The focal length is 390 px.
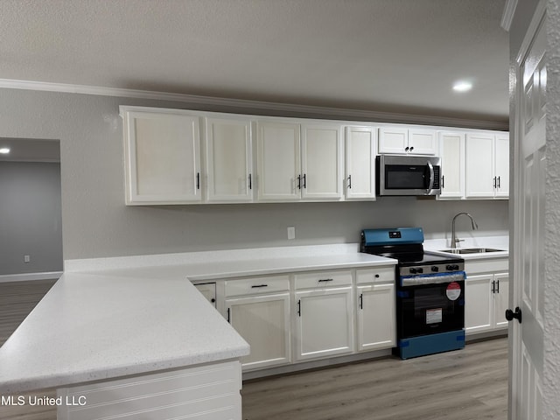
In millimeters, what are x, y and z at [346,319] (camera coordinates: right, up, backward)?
(579, -949, -3330)

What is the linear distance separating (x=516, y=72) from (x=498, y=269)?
280 cm

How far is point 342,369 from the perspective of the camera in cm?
329

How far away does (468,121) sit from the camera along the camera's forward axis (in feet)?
14.7

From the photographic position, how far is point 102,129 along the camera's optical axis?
314cm

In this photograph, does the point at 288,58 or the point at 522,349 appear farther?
the point at 288,58

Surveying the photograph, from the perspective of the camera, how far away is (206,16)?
1926 mm

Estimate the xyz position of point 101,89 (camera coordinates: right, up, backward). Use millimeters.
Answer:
(-1428, 965, -3090)

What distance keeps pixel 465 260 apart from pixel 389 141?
1.37 metres

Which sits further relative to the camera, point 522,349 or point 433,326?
point 433,326

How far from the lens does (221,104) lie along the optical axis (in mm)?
3461

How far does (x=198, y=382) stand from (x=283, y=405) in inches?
62.7

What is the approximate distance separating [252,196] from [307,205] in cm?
74

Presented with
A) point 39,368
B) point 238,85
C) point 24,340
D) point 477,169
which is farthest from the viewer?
point 477,169

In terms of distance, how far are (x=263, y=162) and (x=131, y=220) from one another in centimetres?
122

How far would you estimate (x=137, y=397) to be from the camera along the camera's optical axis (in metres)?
1.28

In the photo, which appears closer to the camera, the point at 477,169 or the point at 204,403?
the point at 204,403

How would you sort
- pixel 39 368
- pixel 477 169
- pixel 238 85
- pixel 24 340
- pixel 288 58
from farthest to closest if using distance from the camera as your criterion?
pixel 477 169
pixel 238 85
pixel 288 58
pixel 24 340
pixel 39 368

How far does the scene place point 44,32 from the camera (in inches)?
81.7

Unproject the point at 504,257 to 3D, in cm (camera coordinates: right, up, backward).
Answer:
(229, -49, -393)

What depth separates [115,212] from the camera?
3195 millimetres

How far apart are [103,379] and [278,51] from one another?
6.53 ft

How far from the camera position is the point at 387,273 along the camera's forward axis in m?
3.46
